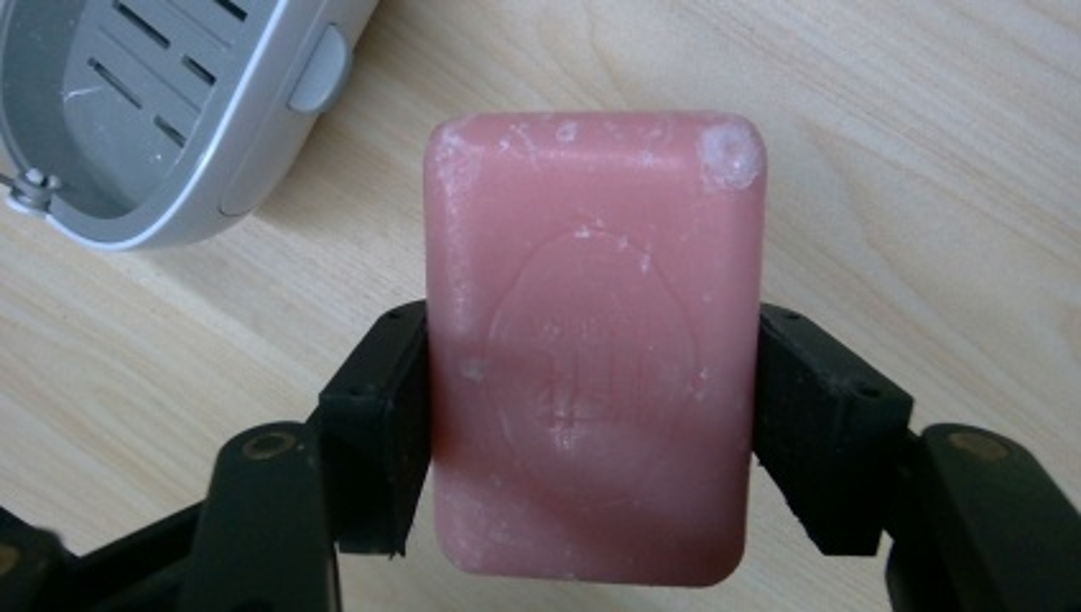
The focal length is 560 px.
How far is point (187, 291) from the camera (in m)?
0.184
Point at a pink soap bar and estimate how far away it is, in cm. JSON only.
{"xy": [595, 207], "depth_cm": 7.5}
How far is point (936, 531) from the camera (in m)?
0.058
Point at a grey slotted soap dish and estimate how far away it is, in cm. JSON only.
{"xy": [166, 95], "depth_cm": 13.6}
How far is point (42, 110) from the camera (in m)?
0.145
